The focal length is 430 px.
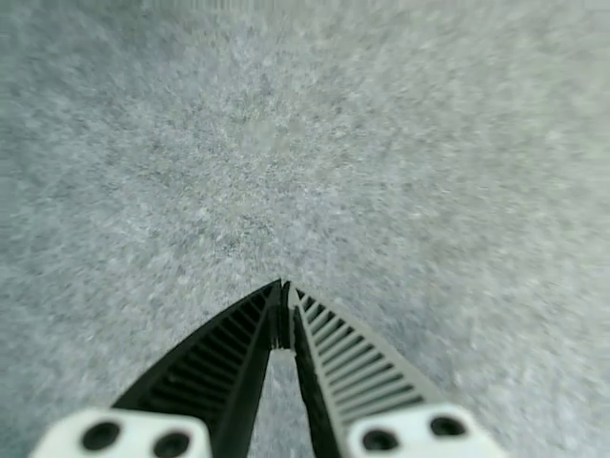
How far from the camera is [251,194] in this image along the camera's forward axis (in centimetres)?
24.6

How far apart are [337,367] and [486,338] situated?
0.22 m

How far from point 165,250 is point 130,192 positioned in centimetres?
3.7

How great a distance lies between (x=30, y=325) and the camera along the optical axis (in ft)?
0.75

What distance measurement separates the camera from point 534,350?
0.28 m

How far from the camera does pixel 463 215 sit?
0.857ft

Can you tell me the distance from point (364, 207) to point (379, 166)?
2.5 cm

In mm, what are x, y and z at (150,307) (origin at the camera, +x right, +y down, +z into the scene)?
(-82, 45, 240)

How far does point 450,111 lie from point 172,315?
0.20m

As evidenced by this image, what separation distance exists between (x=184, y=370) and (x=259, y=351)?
23 mm

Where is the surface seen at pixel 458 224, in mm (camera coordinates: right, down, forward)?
(97, 0, 261)

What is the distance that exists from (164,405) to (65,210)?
0.599 feet

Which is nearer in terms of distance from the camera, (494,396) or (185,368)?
(185,368)

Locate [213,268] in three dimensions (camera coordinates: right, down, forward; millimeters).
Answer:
(-48, 24, 244)

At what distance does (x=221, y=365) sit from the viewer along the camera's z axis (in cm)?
9.6

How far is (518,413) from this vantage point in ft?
0.95

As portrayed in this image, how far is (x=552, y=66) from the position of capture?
26.4 centimetres

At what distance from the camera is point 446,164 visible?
0.26m

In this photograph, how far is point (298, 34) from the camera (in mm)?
245

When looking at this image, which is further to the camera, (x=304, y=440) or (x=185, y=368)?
(x=304, y=440)

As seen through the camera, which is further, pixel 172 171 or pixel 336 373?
pixel 172 171
